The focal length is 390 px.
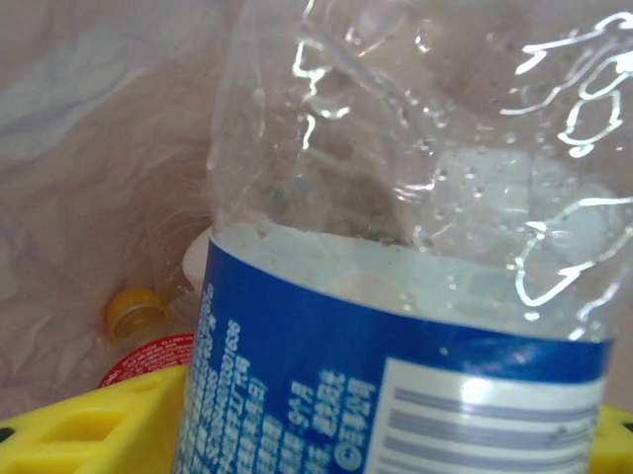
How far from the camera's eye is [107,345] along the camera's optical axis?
0.206m

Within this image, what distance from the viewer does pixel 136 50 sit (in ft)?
0.456

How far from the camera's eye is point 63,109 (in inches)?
5.26

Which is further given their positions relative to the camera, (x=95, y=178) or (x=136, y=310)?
(x=136, y=310)

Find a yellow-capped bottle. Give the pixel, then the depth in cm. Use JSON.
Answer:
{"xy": [134, 311], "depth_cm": 21.6}

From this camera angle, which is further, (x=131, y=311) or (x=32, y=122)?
(x=131, y=311)

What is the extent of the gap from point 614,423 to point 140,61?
17.0cm

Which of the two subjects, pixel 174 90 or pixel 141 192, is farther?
pixel 141 192

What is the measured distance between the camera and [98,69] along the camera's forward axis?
13.5cm

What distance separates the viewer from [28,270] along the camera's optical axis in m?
0.159

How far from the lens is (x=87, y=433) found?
0.071 m

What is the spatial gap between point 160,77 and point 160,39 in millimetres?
19

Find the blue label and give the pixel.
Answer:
(297, 341)

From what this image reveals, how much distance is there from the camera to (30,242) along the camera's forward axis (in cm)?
15.3

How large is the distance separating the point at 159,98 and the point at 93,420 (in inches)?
5.44

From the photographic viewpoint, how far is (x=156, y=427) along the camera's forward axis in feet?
0.232

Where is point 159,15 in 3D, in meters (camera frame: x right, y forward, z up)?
(-0.053, 0.134, 0.078)

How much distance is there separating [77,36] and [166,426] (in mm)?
122

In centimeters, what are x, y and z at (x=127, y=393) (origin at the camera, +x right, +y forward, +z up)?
(-3.5, 7.4, -3.0)
